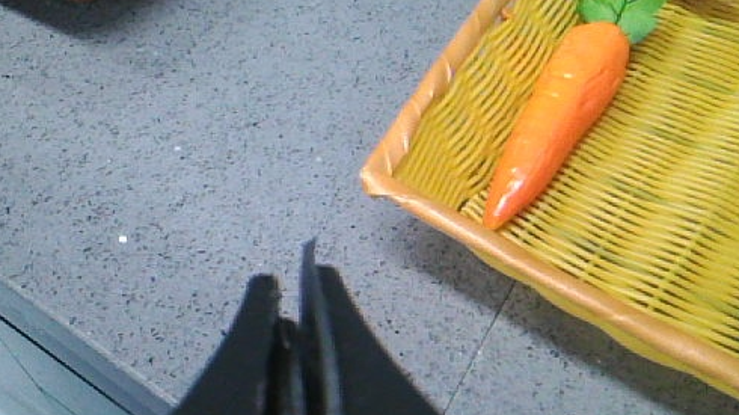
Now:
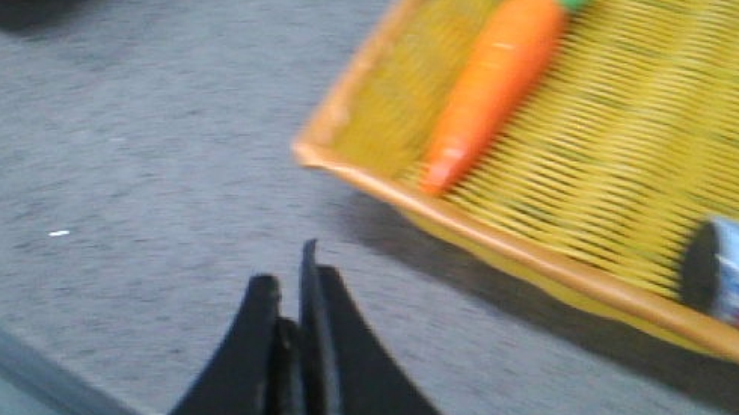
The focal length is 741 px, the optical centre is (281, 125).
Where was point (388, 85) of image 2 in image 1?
[454, 111]
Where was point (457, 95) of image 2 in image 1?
[521, 123]
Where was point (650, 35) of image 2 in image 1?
[715, 68]
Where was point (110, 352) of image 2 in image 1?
[171, 362]
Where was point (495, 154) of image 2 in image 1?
[558, 186]
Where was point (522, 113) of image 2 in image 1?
[586, 145]
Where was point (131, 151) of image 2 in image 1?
[191, 161]
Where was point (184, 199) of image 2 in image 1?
[243, 213]
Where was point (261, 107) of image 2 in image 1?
[319, 123]
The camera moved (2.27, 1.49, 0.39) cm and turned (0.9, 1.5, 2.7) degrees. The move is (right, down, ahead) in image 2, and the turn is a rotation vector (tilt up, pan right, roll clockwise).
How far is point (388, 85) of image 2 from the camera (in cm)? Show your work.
Match in image 1: (454, 111)
Lens distortion: small
With the camera's turn undone = (454, 111) rotated by (-0.9, -1.5, -2.7) degrees = (433, 115)
Shift in x = 433 - 388 = 45 px
Pixels from centre = 433 - 281 = 152 px
Depth = (focal length × move right - pixels from centre × move ahead) / shift = (741 × 2.27 - 152 × 0.39) / 45 = (1682.07 - 59.28) / 45 = 1622.79 / 45 = 36.1 cm
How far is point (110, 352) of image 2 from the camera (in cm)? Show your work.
Match in image 1: (171, 362)
Lens distortion: small
With the camera's turn undone = (171, 362) rotated by (-0.9, -1.5, -2.7) degrees = (162, 381)
Shift in x = 162 - 110 = 52 px
Pixels from centre = 162 - 281 = -119 px
Depth = (focal length × move right - pixels from centre × move ahead) / shift = (741 × 2.27 - (-119) × 0.39) / 52 = (1682.07 - (-46.41)) / 52 = 1728.48 / 52 = 33.2 cm
